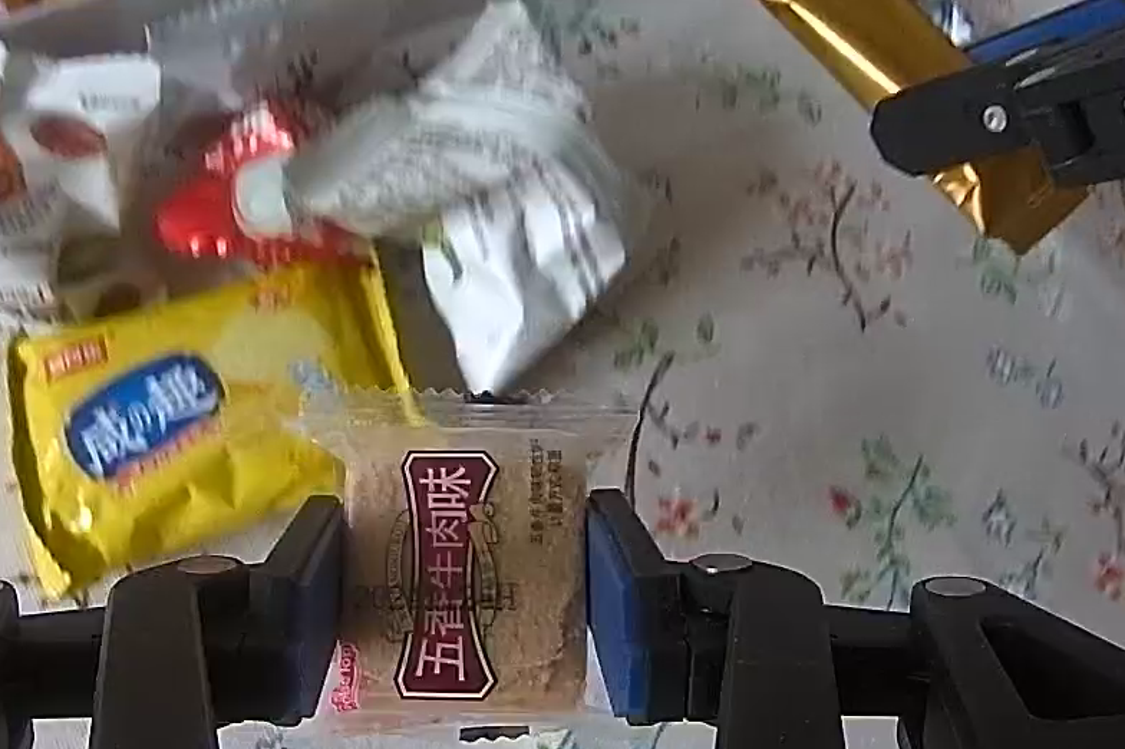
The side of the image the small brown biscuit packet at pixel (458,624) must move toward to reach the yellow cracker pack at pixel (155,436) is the left.
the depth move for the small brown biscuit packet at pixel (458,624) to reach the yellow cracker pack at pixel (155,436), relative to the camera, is farther
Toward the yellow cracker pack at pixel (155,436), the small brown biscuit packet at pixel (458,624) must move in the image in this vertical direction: up.
